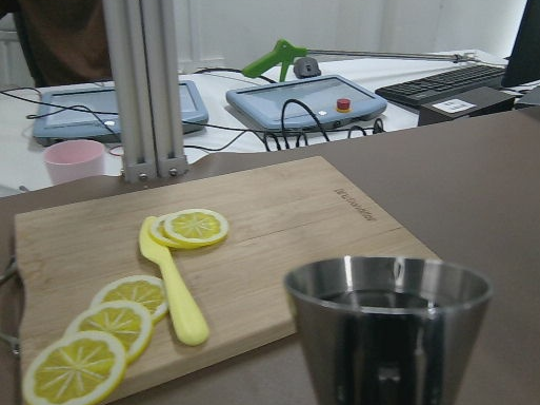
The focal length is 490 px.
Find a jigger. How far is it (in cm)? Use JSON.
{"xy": [386, 324], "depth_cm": 9.1}
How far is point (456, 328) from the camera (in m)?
0.094
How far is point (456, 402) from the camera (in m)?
0.335
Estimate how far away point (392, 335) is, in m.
0.091
